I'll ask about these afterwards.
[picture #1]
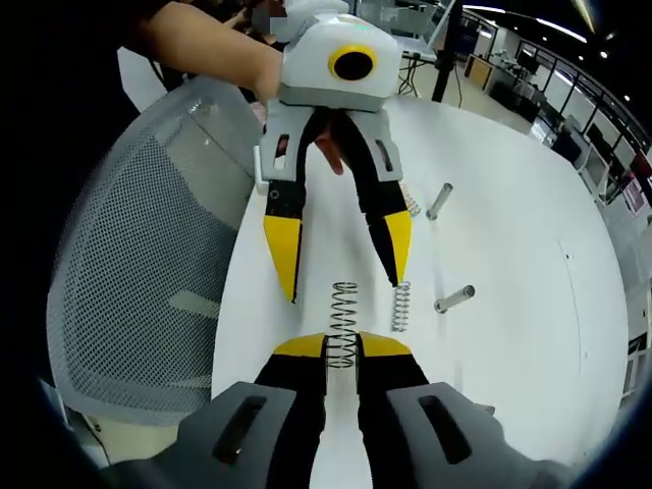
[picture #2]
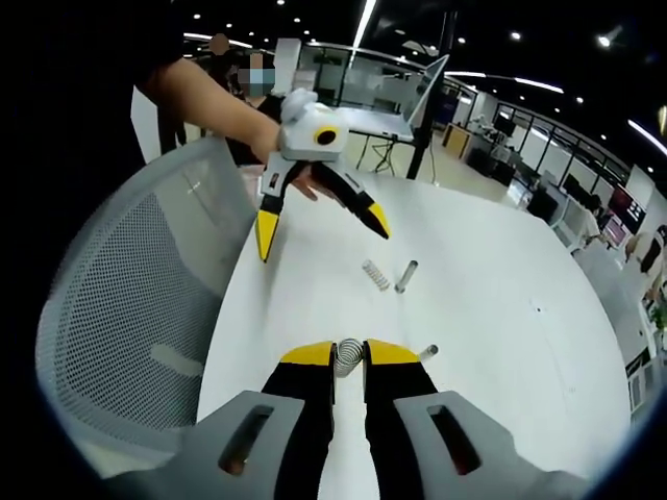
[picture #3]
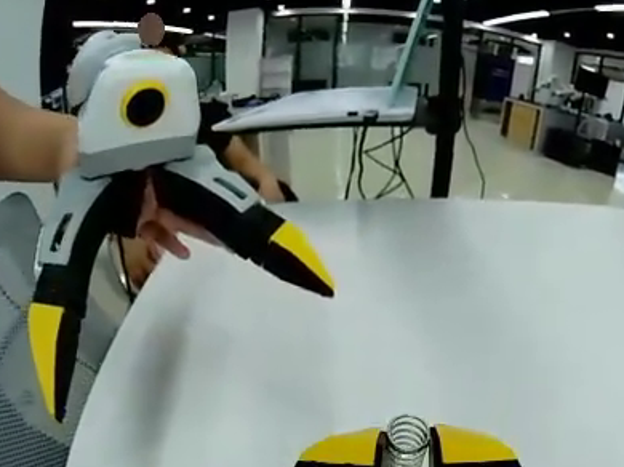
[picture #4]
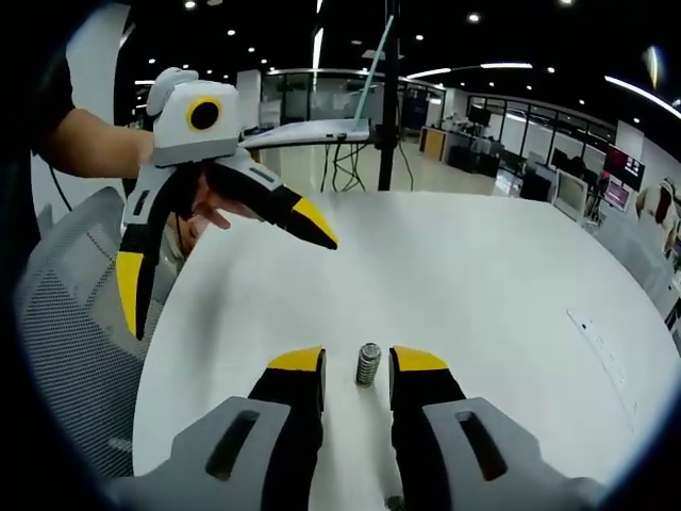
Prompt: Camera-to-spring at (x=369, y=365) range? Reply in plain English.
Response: 145 millimetres, roughly.

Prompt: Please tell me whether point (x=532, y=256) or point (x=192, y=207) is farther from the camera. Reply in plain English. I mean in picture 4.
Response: Probably point (x=532, y=256).

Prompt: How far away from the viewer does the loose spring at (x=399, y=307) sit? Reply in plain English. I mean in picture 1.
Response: Around 204 millimetres.

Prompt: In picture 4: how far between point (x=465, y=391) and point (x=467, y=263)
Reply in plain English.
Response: About 210 millimetres.

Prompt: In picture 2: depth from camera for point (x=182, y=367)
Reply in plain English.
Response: That's 173 millimetres.

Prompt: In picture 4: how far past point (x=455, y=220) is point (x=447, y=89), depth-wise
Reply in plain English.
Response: It's 4053 millimetres farther away.

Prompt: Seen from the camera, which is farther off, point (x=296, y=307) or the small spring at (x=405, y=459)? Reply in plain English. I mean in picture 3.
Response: It would be point (x=296, y=307).

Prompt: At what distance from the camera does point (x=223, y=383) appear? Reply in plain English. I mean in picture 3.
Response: I'd estimate 229 millimetres.

